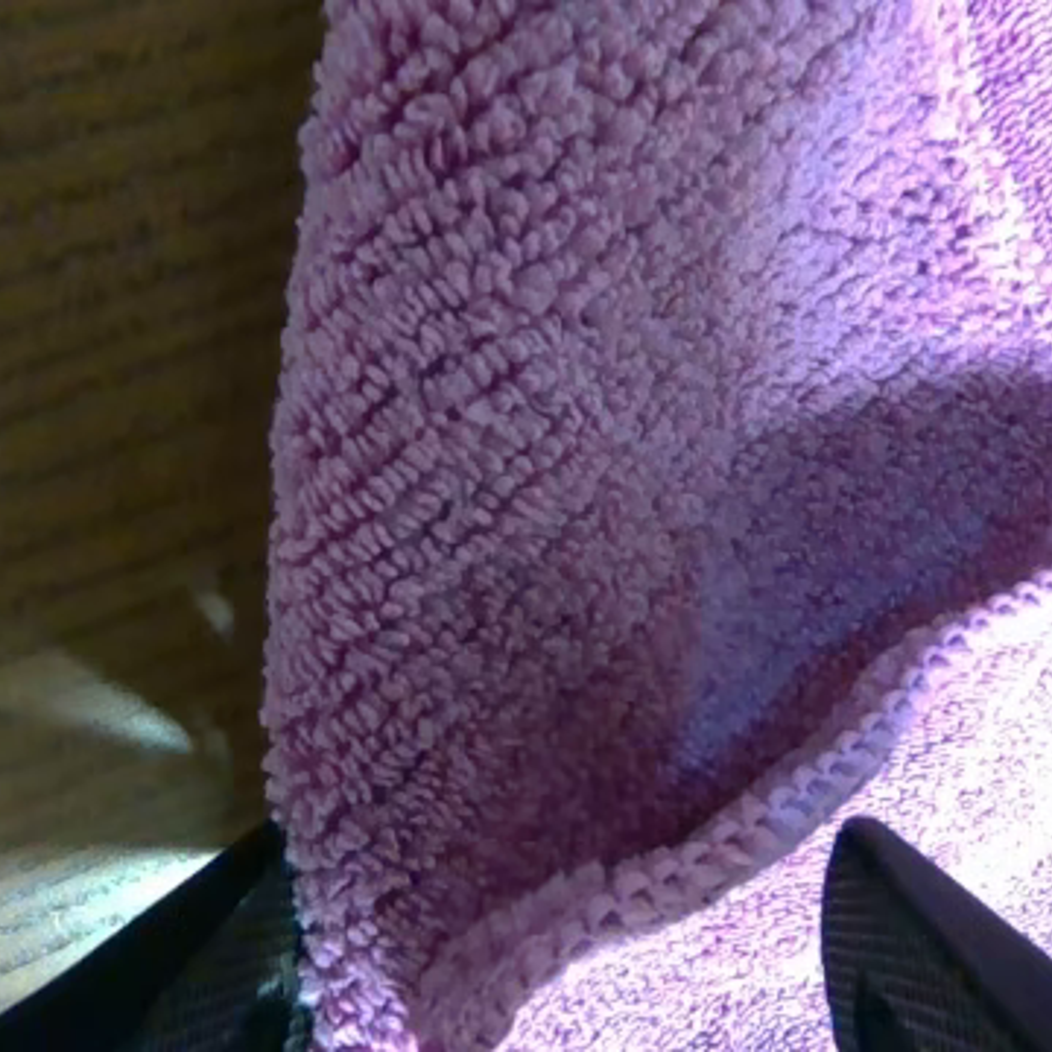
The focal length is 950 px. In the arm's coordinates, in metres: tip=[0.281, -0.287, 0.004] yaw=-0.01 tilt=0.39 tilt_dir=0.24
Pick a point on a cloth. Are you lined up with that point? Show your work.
Cloth: pixel (889, 407)
Where the gripper would land: (519, 797)
Offset right in the image ≈ 0.035 m
Offset up in the image ≈ 0.044 m
Image right, in the arm's axes = (cos(yaw), sin(yaw)) = (cos(-0.01), sin(-0.01)) = (1.000, -0.010)
Image up, in the arm's axes = (-sin(yaw), cos(yaw)) = (0.010, 1.000)
Move = offset right · image right + offset up · image up = 0.035 · (1.000, -0.010) + 0.044 · (0.010, 1.000) = (0.035, 0.044) m
Goal = tip + move = (0.281, -0.287) + (0.035, 0.044) = (0.316, -0.243) m
Length of the move = √(0.035² + 0.044²) = 0.056 m
Lined up (within 0.02 m)? 0.056 ≥ 0.02, so no
